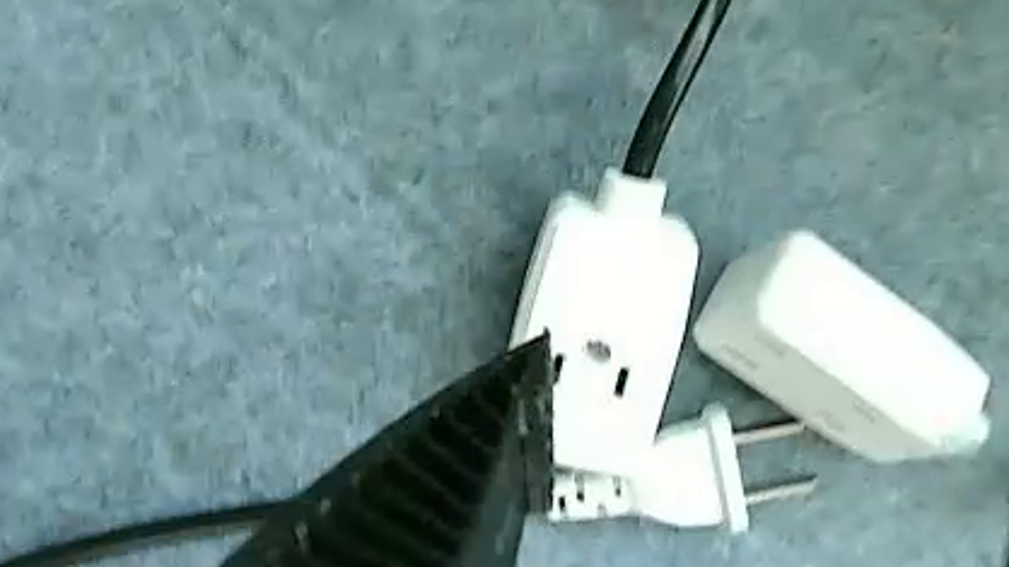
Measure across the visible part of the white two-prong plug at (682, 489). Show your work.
Real size ≈ 2.0 cm
Opposite edges: (680, 526), (687, 422)
Size in the image = √((687 − 680)² + (526 − 422)²) = 104 px
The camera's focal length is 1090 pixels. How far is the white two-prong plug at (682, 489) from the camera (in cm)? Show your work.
Distance = focal length × real size ÷ size in the image = 1090 × 2.0 ÷ 104 = 21.0 cm
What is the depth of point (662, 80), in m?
0.20
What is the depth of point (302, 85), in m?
0.21
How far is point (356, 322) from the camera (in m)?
0.21
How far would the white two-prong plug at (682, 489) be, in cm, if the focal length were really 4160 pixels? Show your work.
Distance = focal length × real size ÷ size in the image = 4160 × 2.0 ÷ 104 = 80.0 cm
